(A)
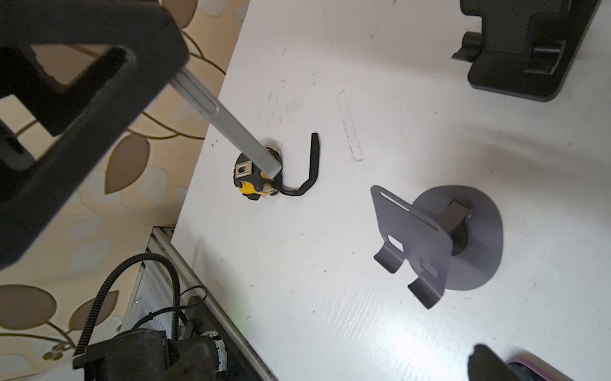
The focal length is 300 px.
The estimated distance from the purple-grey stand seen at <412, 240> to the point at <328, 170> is 181mm.
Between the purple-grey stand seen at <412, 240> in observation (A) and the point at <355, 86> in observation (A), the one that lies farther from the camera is the point at <355, 86> in observation (A).
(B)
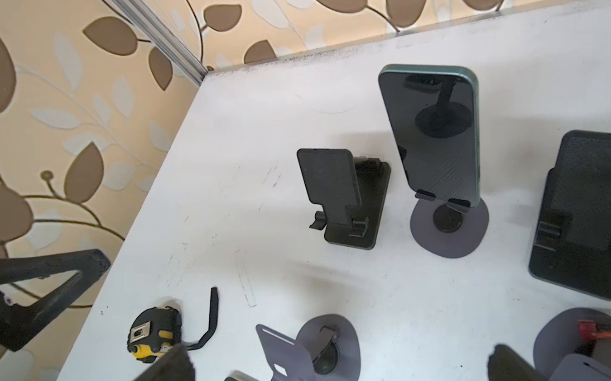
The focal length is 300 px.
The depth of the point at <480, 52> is 409mm.
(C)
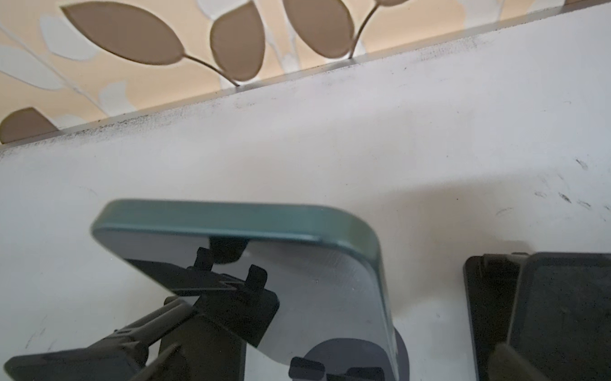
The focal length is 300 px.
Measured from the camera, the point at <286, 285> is 78mm away.
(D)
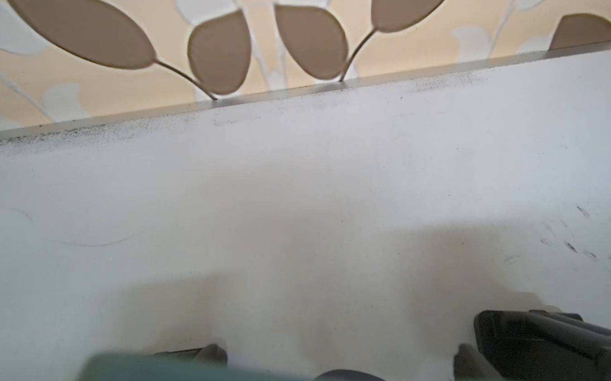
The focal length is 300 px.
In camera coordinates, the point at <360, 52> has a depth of 356mm.
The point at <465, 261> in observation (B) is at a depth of 308mm.
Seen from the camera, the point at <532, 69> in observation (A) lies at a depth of 186mm.
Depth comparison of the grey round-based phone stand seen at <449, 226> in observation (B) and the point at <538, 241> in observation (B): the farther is the grey round-based phone stand seen at <449, 226> in observation (B).
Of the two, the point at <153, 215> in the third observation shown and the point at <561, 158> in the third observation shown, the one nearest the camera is the point at <153, 215> in the third observation shown.
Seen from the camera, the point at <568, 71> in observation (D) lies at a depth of 319mm.
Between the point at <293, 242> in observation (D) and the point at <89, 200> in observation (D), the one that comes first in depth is the point at <293, 242> in observation (D).
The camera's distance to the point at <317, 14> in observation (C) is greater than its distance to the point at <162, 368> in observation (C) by 272mm.
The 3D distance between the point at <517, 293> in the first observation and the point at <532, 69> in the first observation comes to 150mm.
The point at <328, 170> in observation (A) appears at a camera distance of 358mm.
